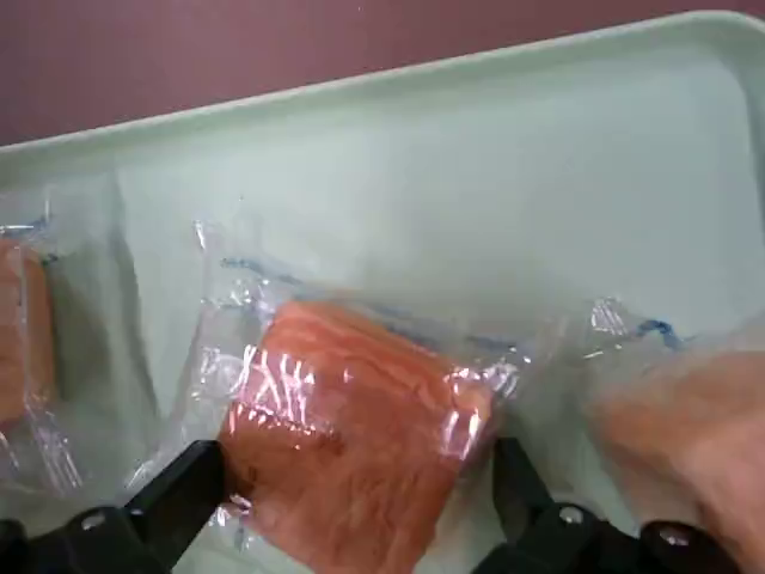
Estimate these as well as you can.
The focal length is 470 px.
Prompt: How far laterally do the gripper fingers have to travel to be aligned with the tray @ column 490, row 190?
1) left by 4.7 centimeters
2) right by 4.7 centimeters
Response: 2

Prompt: If the gripper moves 1 centimeter in the direction it points, is it still short of the tray, or not?
1) No
2) Yes
Response: 2

